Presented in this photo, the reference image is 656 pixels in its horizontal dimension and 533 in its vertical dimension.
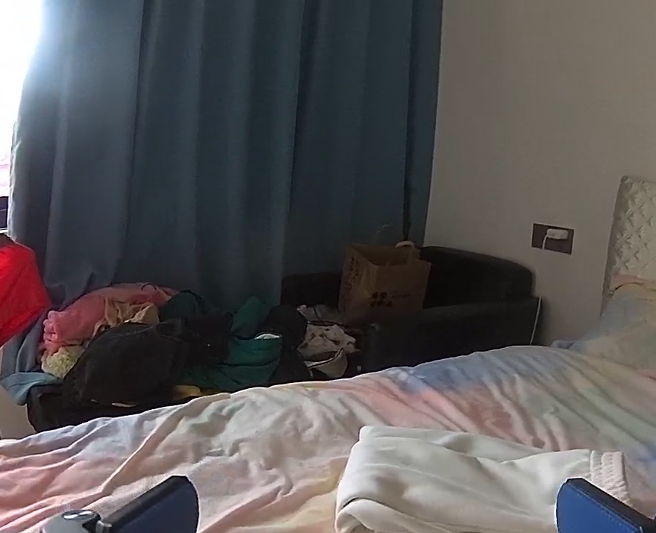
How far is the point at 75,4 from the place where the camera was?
1.59 m

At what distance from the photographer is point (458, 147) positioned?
2.10m

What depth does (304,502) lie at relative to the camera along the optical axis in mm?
649

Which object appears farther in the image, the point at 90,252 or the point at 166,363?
the point at 90,252

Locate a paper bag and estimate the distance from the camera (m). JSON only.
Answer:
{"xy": [383, 275], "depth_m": 1.968}

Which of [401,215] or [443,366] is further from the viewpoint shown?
[401,215]

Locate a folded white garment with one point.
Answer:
[472, 505]

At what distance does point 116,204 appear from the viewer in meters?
1.75

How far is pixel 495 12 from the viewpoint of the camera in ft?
6.22

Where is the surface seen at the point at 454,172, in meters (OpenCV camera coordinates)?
(0.488, -0.377, 2.129)

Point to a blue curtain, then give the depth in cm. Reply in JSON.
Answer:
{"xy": [241, 66], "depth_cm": 186.4}

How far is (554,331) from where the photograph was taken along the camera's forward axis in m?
1.78

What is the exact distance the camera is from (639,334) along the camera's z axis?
118.3 centimetres

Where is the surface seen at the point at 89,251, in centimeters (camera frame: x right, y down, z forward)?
(-78.2, -6.9, 171.9)

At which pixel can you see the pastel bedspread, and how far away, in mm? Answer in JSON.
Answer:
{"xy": [151, 456], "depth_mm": 703}

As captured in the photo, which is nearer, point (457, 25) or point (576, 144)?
point (576, 144)

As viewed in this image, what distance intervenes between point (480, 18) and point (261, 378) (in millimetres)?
1549

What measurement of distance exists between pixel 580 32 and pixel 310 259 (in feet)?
4.17

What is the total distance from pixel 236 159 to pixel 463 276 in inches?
36.19

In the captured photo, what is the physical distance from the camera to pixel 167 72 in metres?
1.78

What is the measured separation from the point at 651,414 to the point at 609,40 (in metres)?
1.21
